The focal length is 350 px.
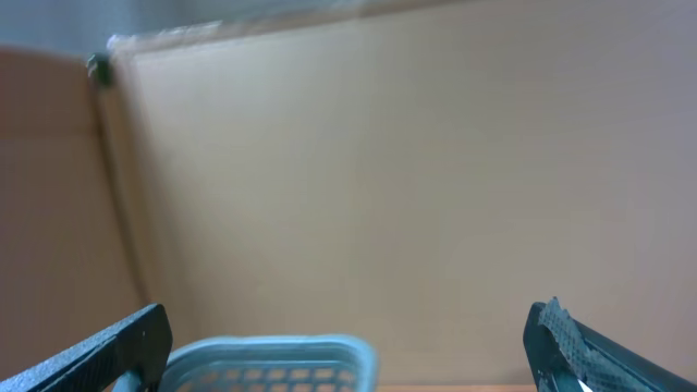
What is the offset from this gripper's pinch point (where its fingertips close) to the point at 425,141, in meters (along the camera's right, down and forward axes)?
(0.146, -0.142, 0.581)

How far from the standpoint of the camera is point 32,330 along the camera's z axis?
0.522 m

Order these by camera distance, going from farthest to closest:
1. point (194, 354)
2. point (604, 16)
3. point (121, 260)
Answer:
point (121, 260)
point (604, 16)
point (194, 354)

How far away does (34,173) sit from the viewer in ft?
1.827

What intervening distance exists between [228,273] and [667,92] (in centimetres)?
91.1

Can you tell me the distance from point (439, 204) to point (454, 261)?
12.2 centimetres

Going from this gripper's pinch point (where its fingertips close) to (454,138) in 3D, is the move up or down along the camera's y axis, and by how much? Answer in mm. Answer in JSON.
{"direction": "up", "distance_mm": 144}

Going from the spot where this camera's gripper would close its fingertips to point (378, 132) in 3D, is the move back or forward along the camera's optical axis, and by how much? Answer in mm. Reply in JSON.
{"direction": "forward", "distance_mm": 593}

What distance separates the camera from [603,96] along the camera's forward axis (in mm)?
612

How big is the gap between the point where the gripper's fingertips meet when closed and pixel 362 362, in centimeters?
37.0

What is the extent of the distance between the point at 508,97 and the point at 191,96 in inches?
24.77

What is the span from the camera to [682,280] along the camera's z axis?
2.105 ft

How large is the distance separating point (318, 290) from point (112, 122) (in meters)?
0.544

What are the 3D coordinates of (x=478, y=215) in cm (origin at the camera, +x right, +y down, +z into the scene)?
(25.0, 3.4, 68.3)

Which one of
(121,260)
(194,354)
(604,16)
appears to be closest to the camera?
(194,354)

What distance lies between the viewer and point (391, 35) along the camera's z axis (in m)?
0.654

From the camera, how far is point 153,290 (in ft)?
2.494

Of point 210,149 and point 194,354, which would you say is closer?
point 194,354

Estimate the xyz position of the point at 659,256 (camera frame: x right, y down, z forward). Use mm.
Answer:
(569, 108, 641)

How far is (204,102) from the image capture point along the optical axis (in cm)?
73.6

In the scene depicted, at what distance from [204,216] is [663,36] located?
923mm

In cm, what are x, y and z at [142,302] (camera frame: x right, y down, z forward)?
(-42.9, 21.7, 72.6)

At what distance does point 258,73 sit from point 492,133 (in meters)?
0.470

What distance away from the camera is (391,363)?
77.0cm

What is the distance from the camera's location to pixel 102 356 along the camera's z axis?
0.229 ft

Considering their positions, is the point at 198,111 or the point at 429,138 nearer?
the point at 429,138
